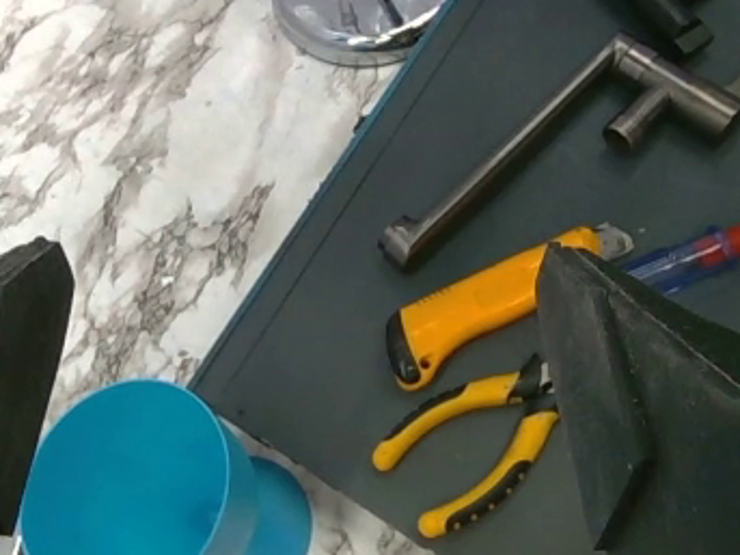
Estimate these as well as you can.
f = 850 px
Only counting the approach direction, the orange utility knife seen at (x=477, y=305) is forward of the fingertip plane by 5.5 inches.
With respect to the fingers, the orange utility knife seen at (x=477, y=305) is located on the right.
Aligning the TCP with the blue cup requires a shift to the left.
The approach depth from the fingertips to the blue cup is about 1.8 inches.
